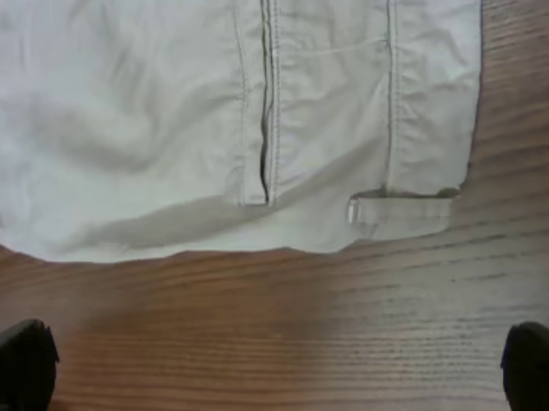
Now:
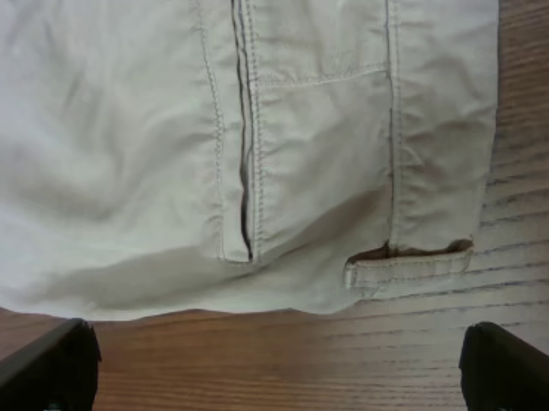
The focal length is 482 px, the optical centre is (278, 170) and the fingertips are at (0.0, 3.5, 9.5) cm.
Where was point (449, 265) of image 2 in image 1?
[438, 209]
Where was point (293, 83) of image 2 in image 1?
[309, 51]
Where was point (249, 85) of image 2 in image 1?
[271, 51]
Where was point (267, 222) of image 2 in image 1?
[282, 168]
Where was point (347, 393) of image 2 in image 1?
[349, 348]
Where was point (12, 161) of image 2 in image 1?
[63, 124]
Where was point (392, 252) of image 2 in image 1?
[388, 193]
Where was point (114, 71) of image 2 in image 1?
[157, 46]
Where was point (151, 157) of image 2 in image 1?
[184, 117]
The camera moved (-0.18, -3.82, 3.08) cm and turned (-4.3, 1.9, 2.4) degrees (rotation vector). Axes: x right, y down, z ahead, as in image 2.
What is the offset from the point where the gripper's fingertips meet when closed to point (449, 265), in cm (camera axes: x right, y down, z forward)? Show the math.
In image 1: (438, 209)
Lens distortion: small
With the camera's turn undone = (438, 209) rotated by (4.3, -1.9, -2.4) degrees = (421, 166)
Shift in y = 166 - 265 = -99 px
Pixels from centre = 166 - 170 = -4 px
Depth = (focal length · move down - pixels from centre · move ahead) / shift = (482 · (-3.82) - (-4) · 3.08) / (-99) = (-1841.24 - (-12.32)) / (-99) = -1828.92 / (-99) = 18.5 cm
Right of the camera = (x - centre x) · depth / focal length = (449 - 278) · 18.5 / 482 = 6.6 cm
Down from the camera = (y - centre y) · depth / focal length = (265 - 170) · 18.5 / 482 = 3.6 cm
From the fingertips = (right, down, depth) - fingertips = (6.6, 3.6, 18.5) - (0.0, 3.5, 9.5) = (6.6, 0.1, 9.0) cm
Between the fingers? no
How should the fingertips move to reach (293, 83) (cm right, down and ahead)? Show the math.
In image 1: (309, 51)
Lens distortion: small
With the camera's turn undone = (309, 51) rotated by (4.3, -1.9, -2.4) degrees = (288, 11)
Shift in y = 11 - 83 = -72 px
Pixels from centre = 11 - 170 = -159 px
Depth = (focal length · move down - pixels from centre · move ahead) / shift = (482 · (-3.82) - (-159) · 3.08) / (-72) = (-1841.24 - (-489.72)) / (-72) = -1351.52 / (-72) = 18.8 cm
Right of the camera = (x - centre x) · depth / focal length = (293 - 278) · 18.8 / 482 = 0.6 cm
Down from the camera = (y - centre y) · depth / focal length = (83 - 170) · 18.8 / 482 = -3.4 cm
From the fingertips = (right, down, depth) - fingertips = (0.6, -3.4, 18.8) - (0.0, 3.5, 9.5) = (0.6, -6.9, 9.3) cm
Between the fingers? no
